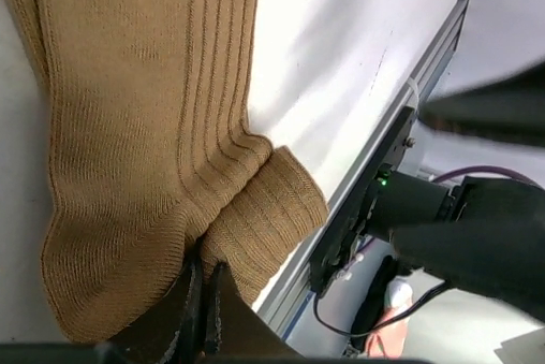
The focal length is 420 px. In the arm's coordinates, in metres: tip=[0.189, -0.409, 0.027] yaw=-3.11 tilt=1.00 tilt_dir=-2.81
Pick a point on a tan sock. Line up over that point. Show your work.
Tan sock: pixel (138, 46)
Going straight down, the gripper lands at: (171, 251)
Offset right in the image: about -0.012 m
Offset up in the image: about 0.076 m
Image right, in the arm's axes = (cos(yaw), sin(yaw)) = (cos(-3.11), sin(-3.11)) = (-1.000, -0.032)
Image up, in the arm's axes = (-sin(yaw), cos(yaw)) = (0.032, -1.000)
Move = offset right * image right + offset up * image up = -0.012 * (-1.000, -0.032) + 0.076 * (0.032, -1.000) = (0.014, -0.076) m
Goal = tip + move = (0.189, -0.409) + (0.014, -0.076) = (0.203, -0.485) m
Length of the move = sqrt(0.014^2 + (-0.076)^2) = 0.077 m
Lined up before moving (within 0.02 m)? 0.077 >= 0.02, so no
